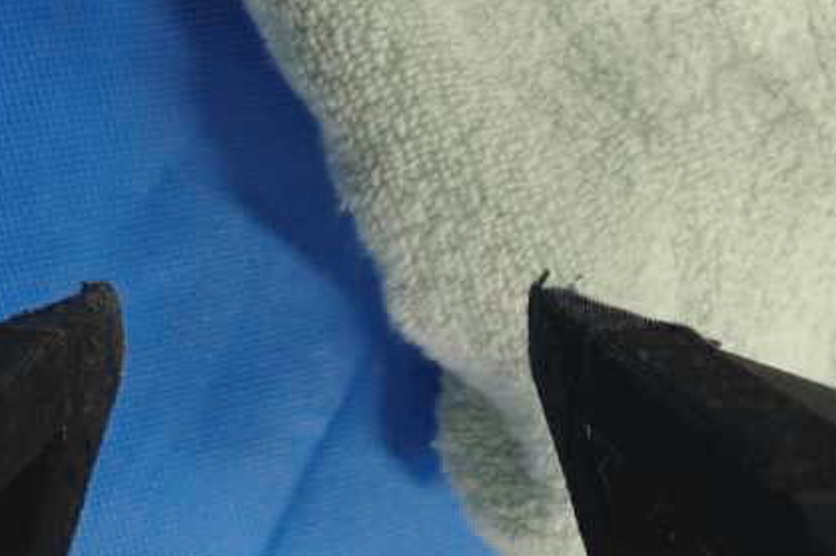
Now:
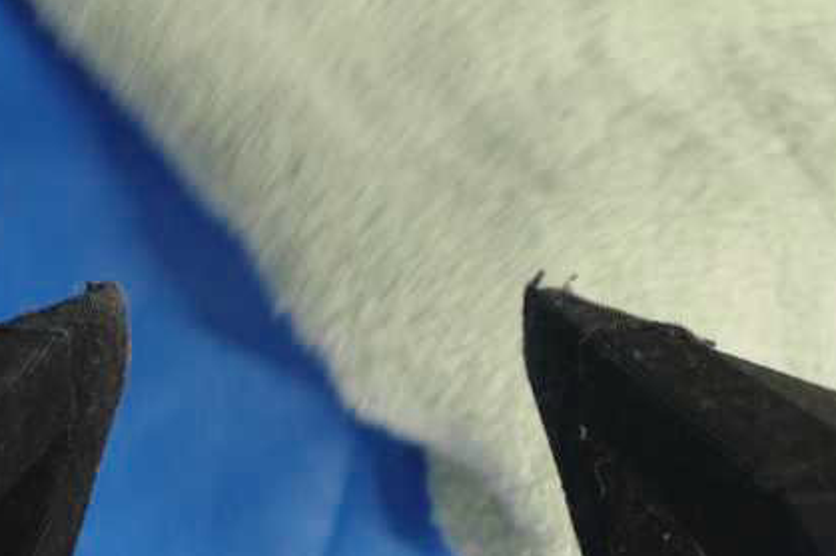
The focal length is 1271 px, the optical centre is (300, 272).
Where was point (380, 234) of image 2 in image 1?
[465, 151]
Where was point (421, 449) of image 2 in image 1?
[444, 371]
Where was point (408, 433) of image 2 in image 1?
[444, 359]
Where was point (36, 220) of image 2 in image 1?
[89, 63]
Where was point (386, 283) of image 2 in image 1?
[461, 206]
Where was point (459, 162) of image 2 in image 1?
[558, 89]
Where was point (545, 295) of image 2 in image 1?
on the gripper
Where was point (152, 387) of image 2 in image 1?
[177, 265]
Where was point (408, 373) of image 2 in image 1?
[464, 305]
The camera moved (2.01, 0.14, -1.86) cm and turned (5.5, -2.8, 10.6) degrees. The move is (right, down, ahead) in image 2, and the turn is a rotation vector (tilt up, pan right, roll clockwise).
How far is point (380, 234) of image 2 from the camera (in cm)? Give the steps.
Match in image 1: (465, 151)
Lens distortion: small
Without the rotation = (465, 151) rotated by (-5.5, 2.8, -10.6) degrees = (513, 238)
Disparity in x = 513 - 380 = 133 px
Pixels from centre = 513 - 300 = 213 px
Depth = (focal length * move right - pixels from centre * move ahead) / disparity = (1271 * 2.01 - 213 * (-1.86)) / 133 = (2554.71 - (-396.18)) / 133 = 2950.89 / 133 = 22.2 cm
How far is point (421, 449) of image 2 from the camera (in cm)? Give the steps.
Match in image 1: (444, 371)
Lens distortion: small
Without the rotation = (444, 371) rotated by (-5.5, 2.8, -10.6) degrees = (536, 461)
Disparity in x = 536 - 421 = 115 px
Pixels from centre = 536 - 300 = 236 px
Depth = (focal length * move right - pixels from centre * move ahead) / disparity = (1271 * 2.01 - 236 * (-1.86)) / 115 = (2554.71 - (-438.96)) / 115 = 2993.67 / 115 = 26.0 cm
